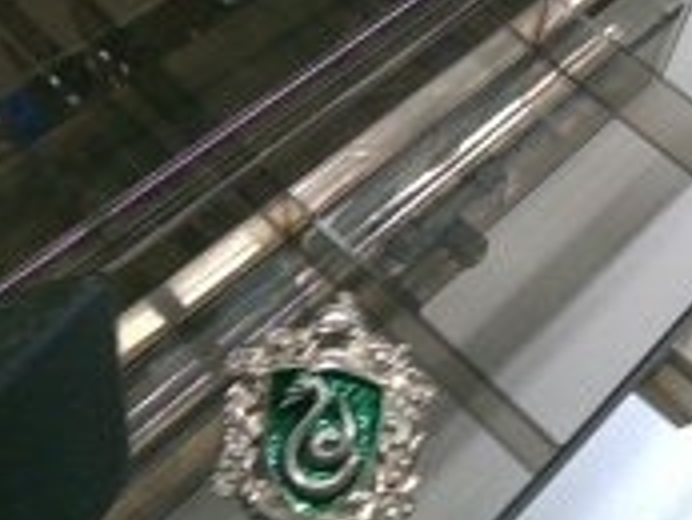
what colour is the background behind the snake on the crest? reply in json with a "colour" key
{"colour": "green"}
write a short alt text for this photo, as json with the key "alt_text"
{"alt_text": "an ornate emblem in front of glossy surfaces and slanted metallic bars"}
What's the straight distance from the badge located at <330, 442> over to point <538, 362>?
around 107 millimetres
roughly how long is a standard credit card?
a standard credit card is about 8.6 cm long.
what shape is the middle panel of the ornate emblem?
it's shaped like a shield.
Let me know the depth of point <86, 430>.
around 84 millimetres
